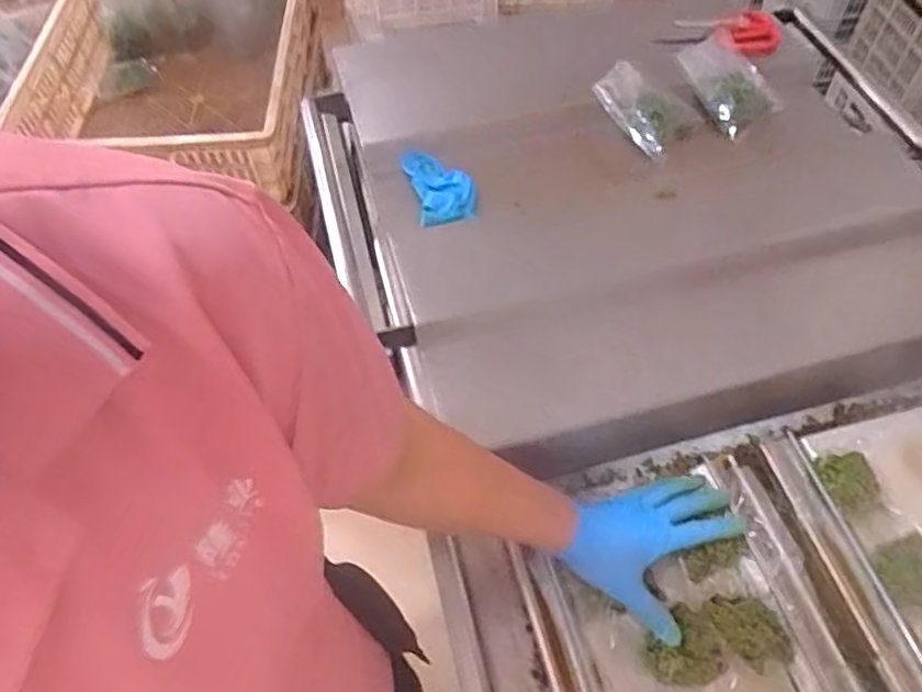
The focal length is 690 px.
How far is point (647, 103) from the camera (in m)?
0.87
